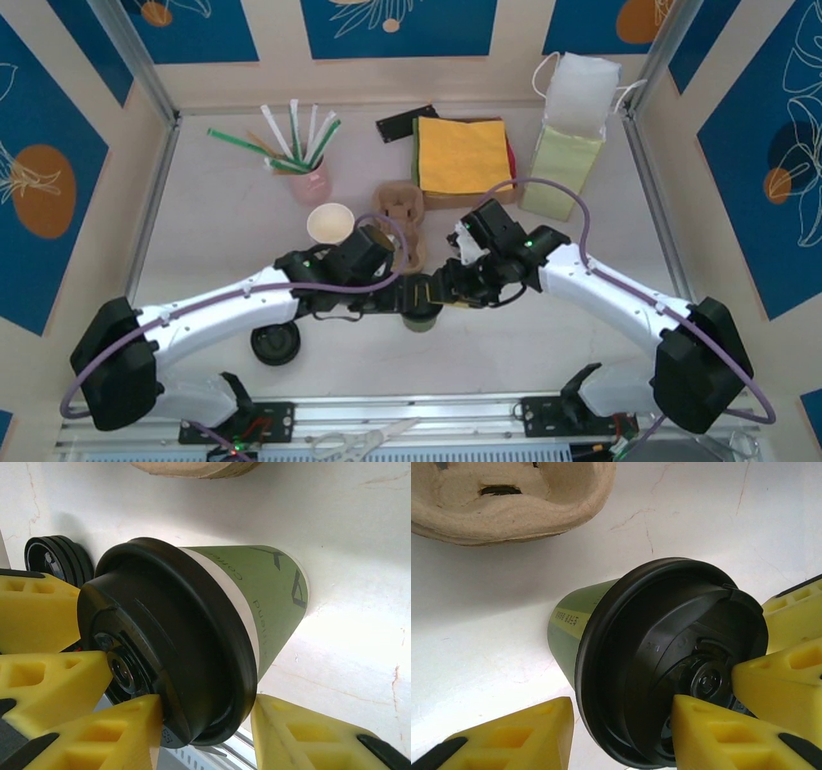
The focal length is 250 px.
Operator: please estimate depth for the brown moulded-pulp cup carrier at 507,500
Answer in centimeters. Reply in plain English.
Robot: The depth of the brown moulded-pulp cup carrier at 507,500 is 10.9 cm.
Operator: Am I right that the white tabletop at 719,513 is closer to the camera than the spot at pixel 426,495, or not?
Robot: no
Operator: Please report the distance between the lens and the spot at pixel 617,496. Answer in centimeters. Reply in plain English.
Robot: The spot at pixel 617,496 sits 20.4 cm from the camera.
